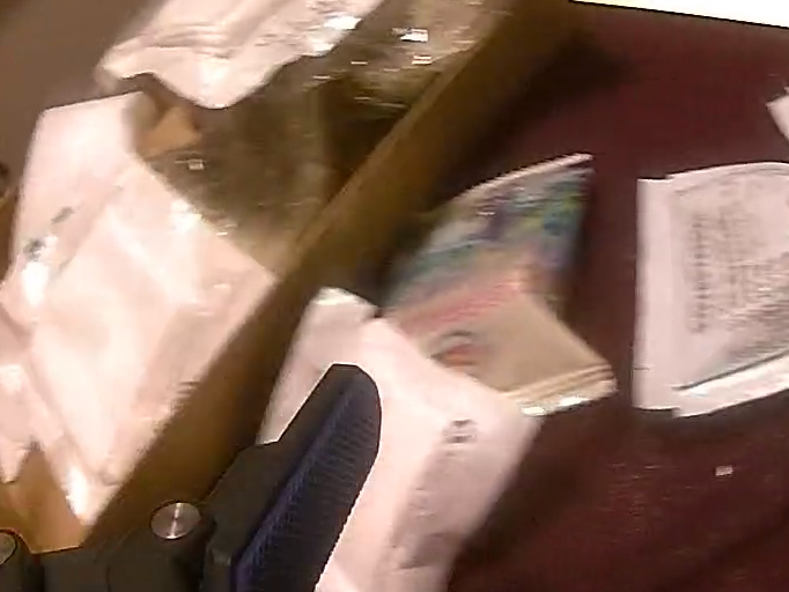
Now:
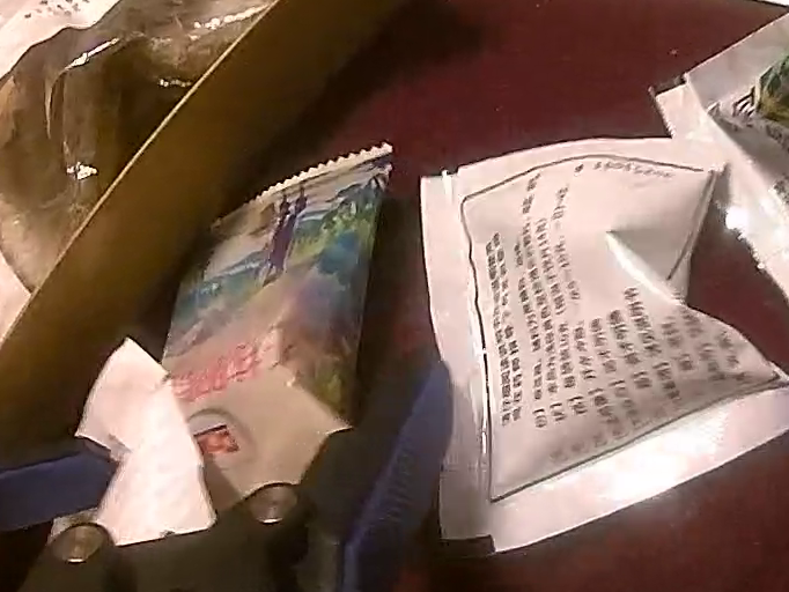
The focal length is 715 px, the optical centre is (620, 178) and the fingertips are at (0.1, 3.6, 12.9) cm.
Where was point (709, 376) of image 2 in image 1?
out of view
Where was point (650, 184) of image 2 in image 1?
out of view
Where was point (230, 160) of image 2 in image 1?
[436, 166]
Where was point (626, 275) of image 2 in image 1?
out of view
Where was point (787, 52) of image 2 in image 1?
out of view
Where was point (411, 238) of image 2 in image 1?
[613, 216]
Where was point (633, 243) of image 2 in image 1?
out of view
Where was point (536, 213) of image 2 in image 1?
[727, 203]
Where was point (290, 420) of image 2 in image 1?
[531, 338]
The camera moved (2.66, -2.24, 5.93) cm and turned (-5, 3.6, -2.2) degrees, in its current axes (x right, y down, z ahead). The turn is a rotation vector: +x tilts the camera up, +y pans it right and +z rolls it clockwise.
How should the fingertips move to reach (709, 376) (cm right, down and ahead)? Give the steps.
Match in image 1: out of view, so can't triangulate
Depth by eye ≈ 12.2 cm
Right of the camera = (x - centre x) × depth / focal length = (709 - 620) × 12.2 / 715 = 1.5 cm
Down from the camera = (y - centre y) × depth / focal length = (376 - 178) × 12.2 / 715 = 3.4 cm
Offset = (right, down, depth) - fingertips = (1.5, 3.4, 12.2) - (0.1, 3.6, 12.9) = (1.4, -0.2, -0.7) cm
If I closed now, would that point be between the fingertips? yes
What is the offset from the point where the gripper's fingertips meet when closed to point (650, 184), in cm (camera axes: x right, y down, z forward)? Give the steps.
Match in image 1: out of view, so can't triangulate
Depth by eye ≈ 14.2 cm
Right of the camera = (x - centre x) × depth / focal length = (650 - 620) × 14.2 / 715 = 0.6 cm
Down from the camera = (y - centre y) × depth / focal length = (184 - 178) × 14.2 / 715 = 0.1 cm
Offset = (right, down, depth) - fingertips = (0.6, 0.1, 14.2) - (0.1, 3.6, 12.9) = (0.5, -3.5, 1.3) cm
If I closed now, would that point be between the fingertips? no
